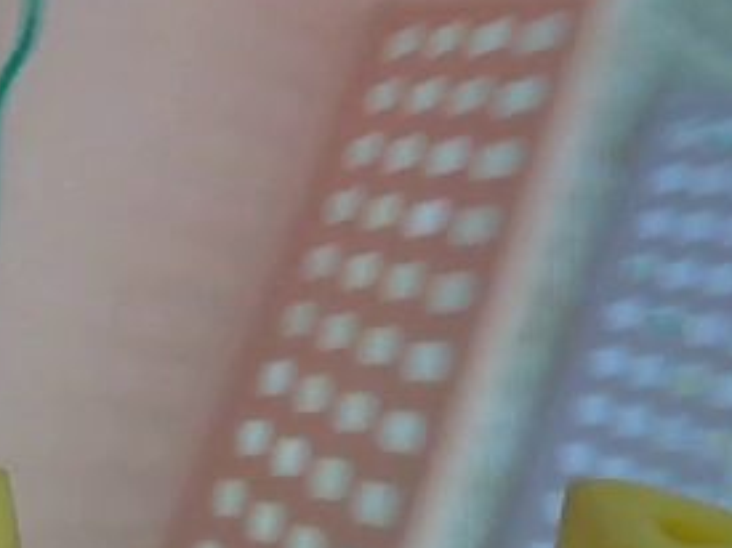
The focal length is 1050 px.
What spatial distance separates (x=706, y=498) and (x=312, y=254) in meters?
0.114

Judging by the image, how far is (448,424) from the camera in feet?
0.690

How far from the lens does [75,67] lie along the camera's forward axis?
9.24 inches

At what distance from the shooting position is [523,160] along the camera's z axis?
0.718 feet

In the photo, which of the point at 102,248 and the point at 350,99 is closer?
the point at 102,248

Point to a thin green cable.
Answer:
[1,97]

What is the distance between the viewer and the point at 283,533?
0.754 ft

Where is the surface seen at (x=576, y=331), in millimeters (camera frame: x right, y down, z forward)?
(64, 17, 335)

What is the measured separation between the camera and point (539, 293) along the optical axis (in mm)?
328

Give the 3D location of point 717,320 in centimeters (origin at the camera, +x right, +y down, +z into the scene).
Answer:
(9.3, 1.2, 29.0)

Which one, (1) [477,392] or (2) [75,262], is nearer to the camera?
(1) [477,392]

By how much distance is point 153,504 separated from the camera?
0.260 metres

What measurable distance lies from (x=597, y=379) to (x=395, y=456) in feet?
0.394

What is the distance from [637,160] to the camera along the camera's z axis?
0.340 m

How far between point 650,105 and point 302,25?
135 mm

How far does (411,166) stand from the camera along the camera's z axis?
24.5 cm

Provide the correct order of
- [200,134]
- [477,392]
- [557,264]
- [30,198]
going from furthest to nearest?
[557,264], [200,134], [30,198], [477,392]

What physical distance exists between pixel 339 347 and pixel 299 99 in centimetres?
6.8
